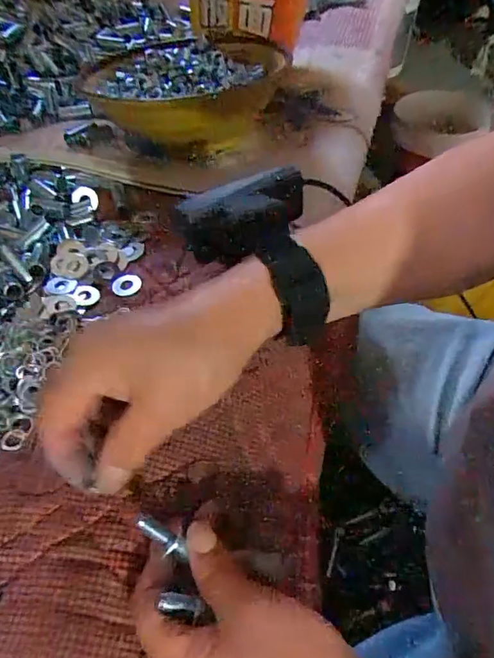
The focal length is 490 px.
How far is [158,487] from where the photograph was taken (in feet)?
0.93

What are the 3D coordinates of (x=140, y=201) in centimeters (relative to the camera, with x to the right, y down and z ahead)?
(-9.3, -11.2, 43.1)

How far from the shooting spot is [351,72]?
0.59 metres

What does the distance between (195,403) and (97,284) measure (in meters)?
0.18

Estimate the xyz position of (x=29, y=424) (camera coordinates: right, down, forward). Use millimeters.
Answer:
(-130, 57, 296)

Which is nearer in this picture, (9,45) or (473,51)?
(9,45)

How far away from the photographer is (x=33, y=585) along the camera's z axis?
0.24 metres

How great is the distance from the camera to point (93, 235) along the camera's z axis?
0.41 m

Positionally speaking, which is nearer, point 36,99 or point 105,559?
point 105,559

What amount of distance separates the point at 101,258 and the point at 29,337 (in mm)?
88

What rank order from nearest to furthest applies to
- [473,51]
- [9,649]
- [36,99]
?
1. [9,649]
2. [36,99]
3. [473,51]

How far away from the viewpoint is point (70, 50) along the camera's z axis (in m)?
0.57

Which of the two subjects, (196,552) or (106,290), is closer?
(196,552)

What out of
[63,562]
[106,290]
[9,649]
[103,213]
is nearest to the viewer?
[9,649]

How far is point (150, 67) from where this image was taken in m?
0.48

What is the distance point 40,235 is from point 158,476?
227 millimetres

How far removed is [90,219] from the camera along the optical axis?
0.42m

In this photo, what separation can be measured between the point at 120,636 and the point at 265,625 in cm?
7.3

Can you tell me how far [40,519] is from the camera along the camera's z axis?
0.27 m

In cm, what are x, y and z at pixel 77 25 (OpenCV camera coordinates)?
(-21.7, -38.7, 63.1)

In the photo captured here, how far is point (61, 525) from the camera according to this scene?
0.862 feet

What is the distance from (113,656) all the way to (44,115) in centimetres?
50.3

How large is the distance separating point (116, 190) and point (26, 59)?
235mm
